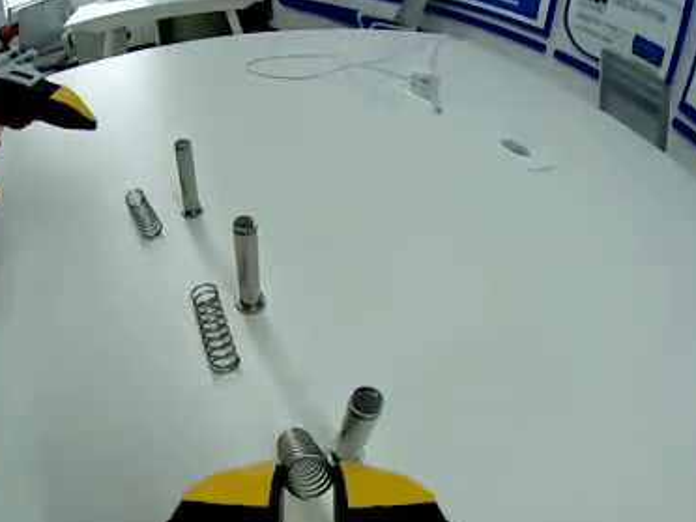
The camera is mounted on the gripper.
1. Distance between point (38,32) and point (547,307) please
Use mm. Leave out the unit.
3588
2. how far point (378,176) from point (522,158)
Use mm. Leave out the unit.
207
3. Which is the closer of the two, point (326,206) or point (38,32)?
point (326,206)
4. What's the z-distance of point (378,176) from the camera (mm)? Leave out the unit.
341
